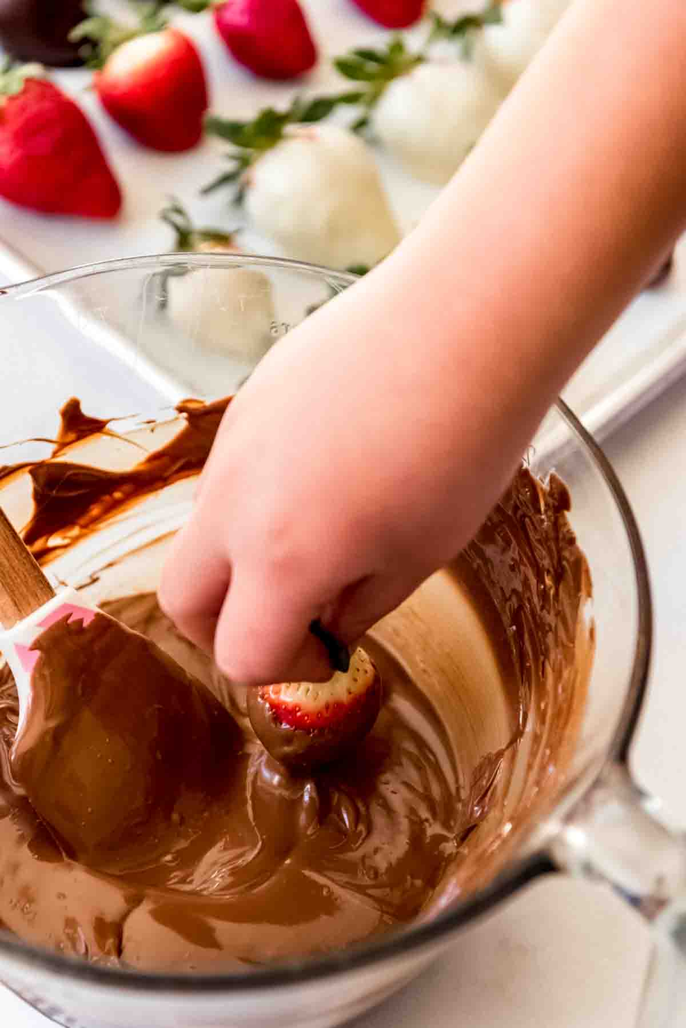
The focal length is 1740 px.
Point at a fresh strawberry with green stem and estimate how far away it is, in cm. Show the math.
Location: (317, 714)
Edge pixels: (259, 738), (382, 688)
Size in the image = sqrt((382 - 259)^2 + (738 - 688)^2) = 133 px
Real size ≈ 3.2 cm
Distance from the camera = focal length * real size / size in the image = 1740 * 3.2 / 133 = 41.9 cm
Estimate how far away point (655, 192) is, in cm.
35.0
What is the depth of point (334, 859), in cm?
41.3
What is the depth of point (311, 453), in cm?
34.0
